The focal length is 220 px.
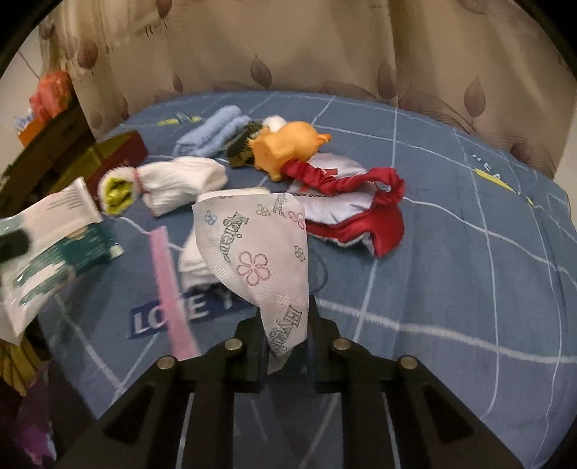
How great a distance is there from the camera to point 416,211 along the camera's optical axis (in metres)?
0.183

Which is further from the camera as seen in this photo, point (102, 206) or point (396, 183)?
point (102, 206)

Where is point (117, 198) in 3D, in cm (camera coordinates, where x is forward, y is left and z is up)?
(19.5, 19.5, 5.3)

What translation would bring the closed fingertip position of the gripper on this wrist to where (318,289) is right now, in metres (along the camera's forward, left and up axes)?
(0.020, -0.020, 0.006)

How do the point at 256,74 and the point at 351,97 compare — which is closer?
the point at 351,97

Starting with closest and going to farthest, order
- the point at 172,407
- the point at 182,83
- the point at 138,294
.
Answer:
the point at 172,407 < the point at 138,294 < the point at 182,83

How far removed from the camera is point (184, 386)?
0.197 ft

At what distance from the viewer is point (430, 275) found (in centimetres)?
14.6

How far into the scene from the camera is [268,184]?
21.9cm

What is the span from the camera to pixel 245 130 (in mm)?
234

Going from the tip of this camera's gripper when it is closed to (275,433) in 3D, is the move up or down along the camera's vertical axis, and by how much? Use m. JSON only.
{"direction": "down", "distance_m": 0.073}

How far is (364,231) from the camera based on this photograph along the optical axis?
0.145 meters

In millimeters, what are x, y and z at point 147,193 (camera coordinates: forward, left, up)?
(181, 136, 50)

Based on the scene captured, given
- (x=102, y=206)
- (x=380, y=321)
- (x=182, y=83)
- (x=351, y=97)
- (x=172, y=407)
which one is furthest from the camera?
(x=182, y=83)

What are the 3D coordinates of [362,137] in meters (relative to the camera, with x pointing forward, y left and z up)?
(0.264, -0.102, 0.145)

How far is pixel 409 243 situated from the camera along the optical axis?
164mm

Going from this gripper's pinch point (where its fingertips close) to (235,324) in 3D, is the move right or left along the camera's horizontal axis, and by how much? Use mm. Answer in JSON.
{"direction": "left", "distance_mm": 36}

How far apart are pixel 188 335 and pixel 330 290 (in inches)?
4.11

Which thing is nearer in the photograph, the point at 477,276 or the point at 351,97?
the point at 477,276

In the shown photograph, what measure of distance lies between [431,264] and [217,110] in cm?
43.8

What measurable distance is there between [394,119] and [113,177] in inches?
16.24

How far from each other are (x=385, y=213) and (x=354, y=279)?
0.176 feet

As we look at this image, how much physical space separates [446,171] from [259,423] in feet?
1.048

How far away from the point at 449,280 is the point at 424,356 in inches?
2.65

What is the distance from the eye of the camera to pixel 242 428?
9.7 cm

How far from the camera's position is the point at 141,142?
278mm

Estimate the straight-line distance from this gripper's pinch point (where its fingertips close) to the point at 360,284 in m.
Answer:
0.055
